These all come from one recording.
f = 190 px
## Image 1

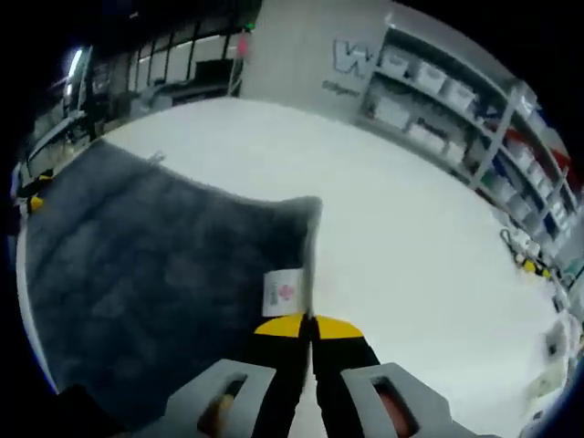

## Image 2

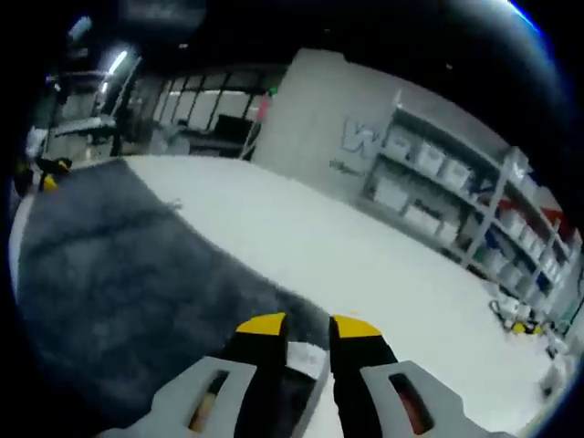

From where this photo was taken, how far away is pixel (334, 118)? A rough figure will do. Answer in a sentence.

Its depth is about 2.42 m.

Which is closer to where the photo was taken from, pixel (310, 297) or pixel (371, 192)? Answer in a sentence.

That would be pixel (310, 297).

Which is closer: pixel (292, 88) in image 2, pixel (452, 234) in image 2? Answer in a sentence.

Pixel (452, 234) in image 2 is nearer the lens.

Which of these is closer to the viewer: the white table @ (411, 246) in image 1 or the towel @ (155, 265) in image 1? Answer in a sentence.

I'd say the towel.

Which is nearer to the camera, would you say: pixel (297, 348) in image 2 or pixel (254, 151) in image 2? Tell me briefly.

Looks like pixel (297, 348) in image 2.

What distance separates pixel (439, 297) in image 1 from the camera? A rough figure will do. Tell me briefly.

Looks like 0.18 m.

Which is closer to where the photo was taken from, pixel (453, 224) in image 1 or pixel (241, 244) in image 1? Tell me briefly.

Pixel (241, 244) in image 1, I think.

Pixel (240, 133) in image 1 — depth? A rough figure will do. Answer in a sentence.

I'd estimate 0.41 m.

